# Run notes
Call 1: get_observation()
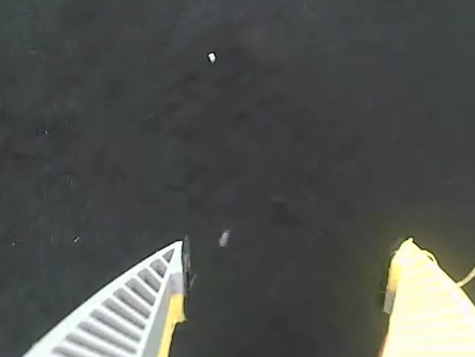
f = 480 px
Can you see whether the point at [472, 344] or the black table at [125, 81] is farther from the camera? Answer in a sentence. The black table at [125, 81] is the farther one.
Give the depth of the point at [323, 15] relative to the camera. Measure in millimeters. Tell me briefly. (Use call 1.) Close to 287 mm.
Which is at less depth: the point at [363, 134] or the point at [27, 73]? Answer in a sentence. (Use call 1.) Pretty sure it's the point at [27, 73].
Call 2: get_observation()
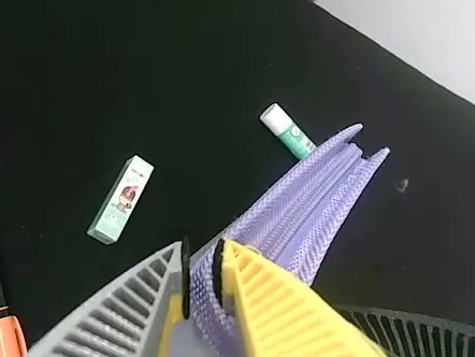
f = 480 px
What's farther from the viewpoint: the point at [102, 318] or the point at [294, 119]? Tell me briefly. Looks like the point at [294, 119].
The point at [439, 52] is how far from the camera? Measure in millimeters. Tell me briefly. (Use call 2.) About 866 mm.
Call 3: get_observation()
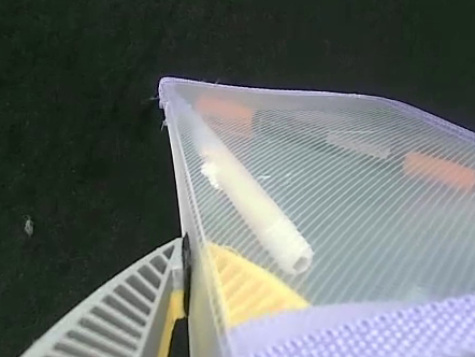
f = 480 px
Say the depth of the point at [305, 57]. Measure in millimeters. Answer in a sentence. It's 294 mm away.
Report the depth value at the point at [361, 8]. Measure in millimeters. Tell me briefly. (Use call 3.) Estimated at 302 mm.
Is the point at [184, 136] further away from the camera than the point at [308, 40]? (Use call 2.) no
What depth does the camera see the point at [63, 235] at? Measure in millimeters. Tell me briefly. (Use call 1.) 227 mm from the camera.
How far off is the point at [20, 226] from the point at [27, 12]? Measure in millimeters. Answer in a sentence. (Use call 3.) It comes to 110 mm.
